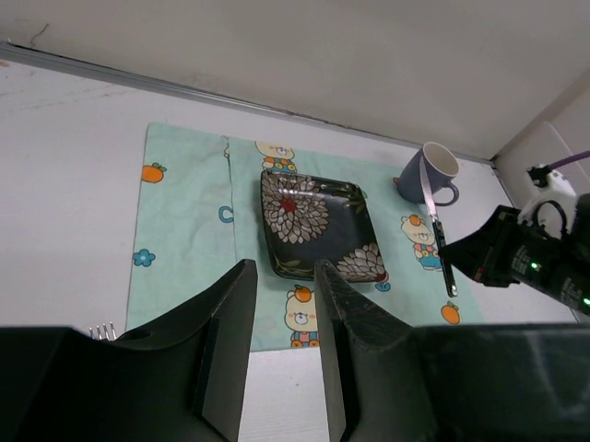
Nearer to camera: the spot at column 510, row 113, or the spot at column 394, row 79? the spot at column 394, row 79
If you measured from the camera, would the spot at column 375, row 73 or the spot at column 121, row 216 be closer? the spot at column 121, row 216
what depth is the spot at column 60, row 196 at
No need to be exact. about 0.45 m
